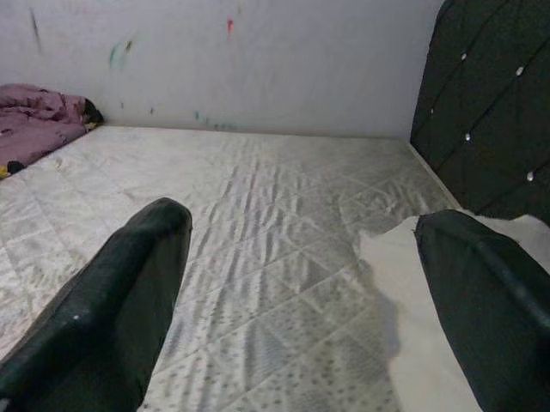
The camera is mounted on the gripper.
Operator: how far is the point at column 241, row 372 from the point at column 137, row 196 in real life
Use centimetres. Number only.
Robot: 59.0
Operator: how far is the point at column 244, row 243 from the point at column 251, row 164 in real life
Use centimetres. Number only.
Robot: 41.8
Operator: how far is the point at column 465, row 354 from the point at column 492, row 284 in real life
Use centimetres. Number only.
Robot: 2.1
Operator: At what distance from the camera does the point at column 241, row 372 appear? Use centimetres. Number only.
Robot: 50.4
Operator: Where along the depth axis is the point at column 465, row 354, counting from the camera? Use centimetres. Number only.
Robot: 8.0
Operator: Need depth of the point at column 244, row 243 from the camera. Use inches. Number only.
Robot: 30.2
